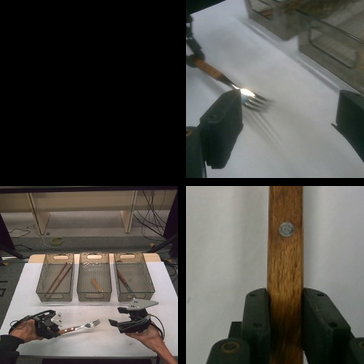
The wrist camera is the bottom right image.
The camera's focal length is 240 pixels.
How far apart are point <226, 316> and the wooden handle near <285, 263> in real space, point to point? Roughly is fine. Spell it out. Fifty-eight millimetres.
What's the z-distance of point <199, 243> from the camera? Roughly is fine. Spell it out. One hundred thirty-one millimetres.
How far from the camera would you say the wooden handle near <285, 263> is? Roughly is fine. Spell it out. Eighty-seven millimetres.
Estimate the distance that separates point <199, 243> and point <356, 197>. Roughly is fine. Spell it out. Eighty-seven millimetres.
